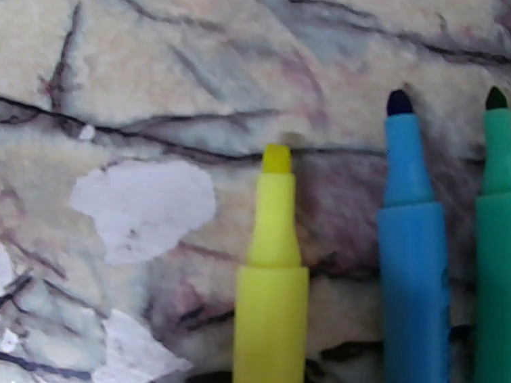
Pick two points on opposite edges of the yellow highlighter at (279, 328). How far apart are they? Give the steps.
Actual span ≈ 1.5 cm
Edges: (234, 327), (307, 330)
Span in pixels = √((307 − 234)² + (330 − 327)²) = 73 px
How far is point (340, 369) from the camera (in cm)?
9.7
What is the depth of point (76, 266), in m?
0.10
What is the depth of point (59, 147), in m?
0.11
